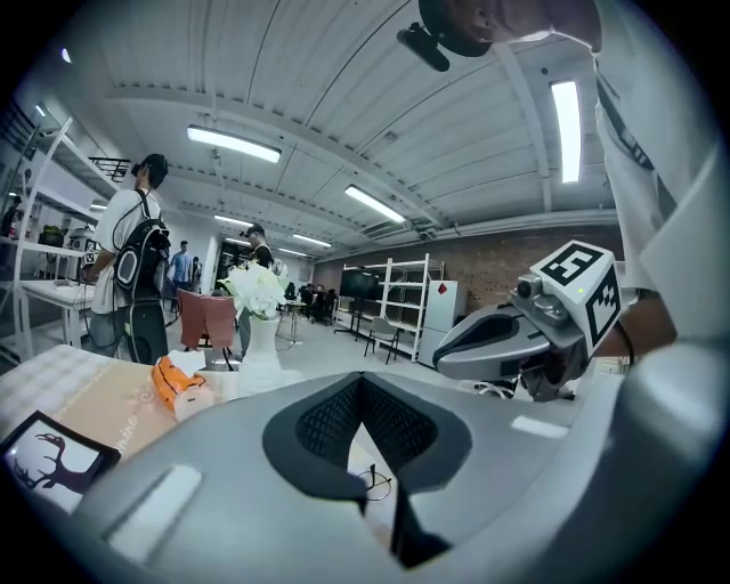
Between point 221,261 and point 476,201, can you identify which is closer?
point 476,201

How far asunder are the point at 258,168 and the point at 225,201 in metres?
2.019

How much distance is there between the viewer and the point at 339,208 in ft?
12.383

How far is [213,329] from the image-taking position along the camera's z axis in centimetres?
142.4

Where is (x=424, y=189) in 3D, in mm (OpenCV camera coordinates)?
(1082, -1707, 2610)

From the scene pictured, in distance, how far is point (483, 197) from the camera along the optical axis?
2367mm

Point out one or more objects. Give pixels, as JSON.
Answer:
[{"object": "glasses", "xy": [373, 481]}]

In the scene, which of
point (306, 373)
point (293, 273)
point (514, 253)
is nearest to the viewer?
point (306, 373)

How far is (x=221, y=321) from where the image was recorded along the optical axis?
1.490 m

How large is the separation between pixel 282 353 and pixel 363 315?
261.7cm

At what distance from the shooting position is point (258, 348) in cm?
30.1

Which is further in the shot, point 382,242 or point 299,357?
point 382,242

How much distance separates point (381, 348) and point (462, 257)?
270.5 centimetres

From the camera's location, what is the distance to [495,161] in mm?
1558

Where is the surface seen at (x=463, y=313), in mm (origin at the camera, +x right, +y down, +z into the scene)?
(1951, 452, 2997)

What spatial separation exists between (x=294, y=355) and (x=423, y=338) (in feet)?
7.613

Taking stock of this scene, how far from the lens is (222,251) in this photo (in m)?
4.593

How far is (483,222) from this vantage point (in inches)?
105.40
